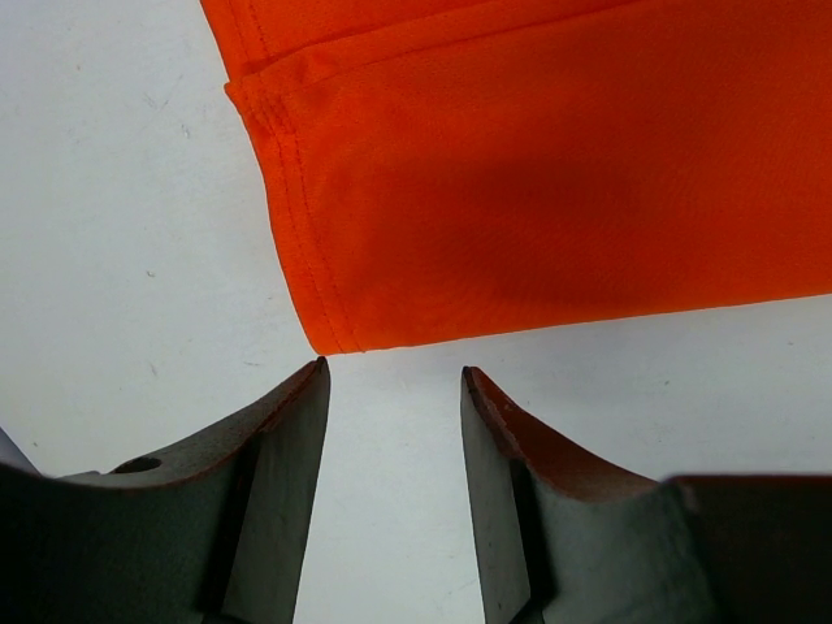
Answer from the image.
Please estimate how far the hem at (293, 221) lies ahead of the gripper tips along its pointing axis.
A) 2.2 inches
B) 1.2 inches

A

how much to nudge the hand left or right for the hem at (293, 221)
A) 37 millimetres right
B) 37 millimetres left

B

